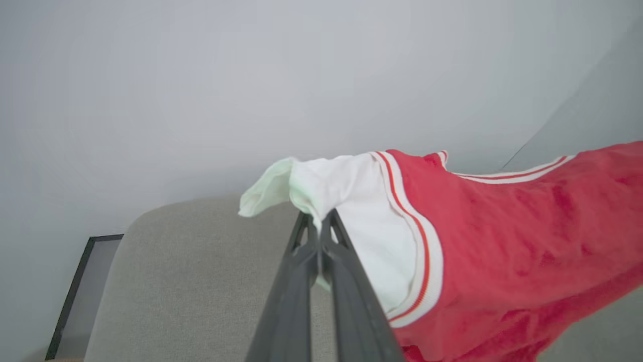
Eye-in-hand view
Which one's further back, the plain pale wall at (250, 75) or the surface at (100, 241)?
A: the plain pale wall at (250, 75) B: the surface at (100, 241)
B

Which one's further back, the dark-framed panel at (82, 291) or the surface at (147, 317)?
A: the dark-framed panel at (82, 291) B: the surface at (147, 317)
A

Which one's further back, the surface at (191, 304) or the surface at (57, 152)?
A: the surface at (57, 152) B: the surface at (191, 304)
A

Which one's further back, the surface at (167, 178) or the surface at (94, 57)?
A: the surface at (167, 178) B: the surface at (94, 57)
A

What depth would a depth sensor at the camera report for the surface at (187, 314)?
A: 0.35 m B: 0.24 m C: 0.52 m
A

